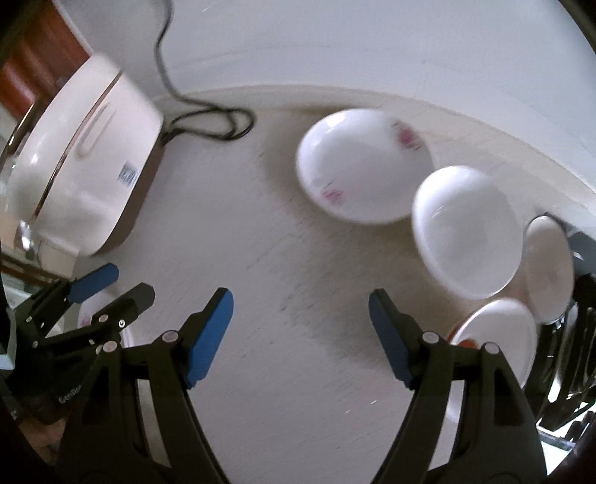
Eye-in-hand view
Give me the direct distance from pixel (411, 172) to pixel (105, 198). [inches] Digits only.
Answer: 13.9
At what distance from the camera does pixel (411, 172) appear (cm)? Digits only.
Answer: 23.0
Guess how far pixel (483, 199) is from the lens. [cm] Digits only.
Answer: 16.0
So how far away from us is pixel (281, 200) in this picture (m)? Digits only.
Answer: 0.258
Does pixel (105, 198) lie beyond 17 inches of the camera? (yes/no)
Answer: no
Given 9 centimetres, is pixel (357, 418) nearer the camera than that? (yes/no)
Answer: no
